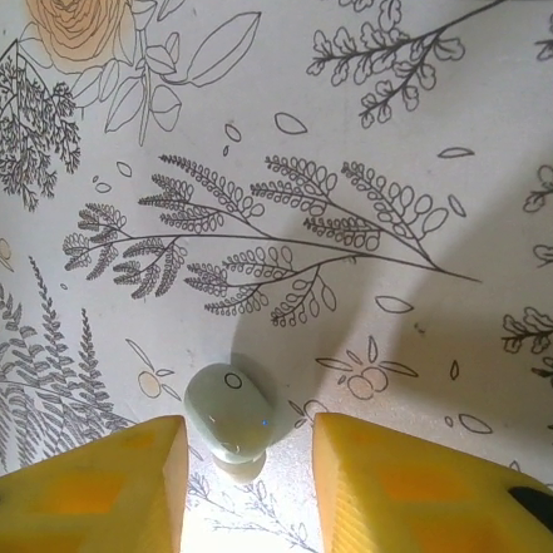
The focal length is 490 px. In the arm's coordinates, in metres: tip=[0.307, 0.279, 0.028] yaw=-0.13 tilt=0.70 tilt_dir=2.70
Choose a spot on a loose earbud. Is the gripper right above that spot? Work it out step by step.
Loose earbud: pixel (230, 413)
Going straight down, the gripper lands at: (292, 405)
Offset right in the picture ≈ -0.007 m
Offset up in the picture ≈ 0.001 m
Picture right, in the arm's axes = (cos(yaw), sin(yaw)) = (cos(-0.13), sin(-0.13)) = (0.992, -0.130)
Picture up, in the arm's axes = (-sin(yaw), cos(yaw)) = (0.130, 0.992)
Move = offset right × picture right + offset up × picture up = -0.007 × (0.992, -0.130) + 0.001 × (0.130, 0.992) = (-0.007, 0.002) m
Goal = tip + move = (0.307, 0.279) + (-0.007, 0.002) = (0.300, 0.281) m
Distance to move = √((-0.007)² + 0.002²) = 0.007 m
Lined up (within 0.02 m)? 0.007 < 0.02, so yes
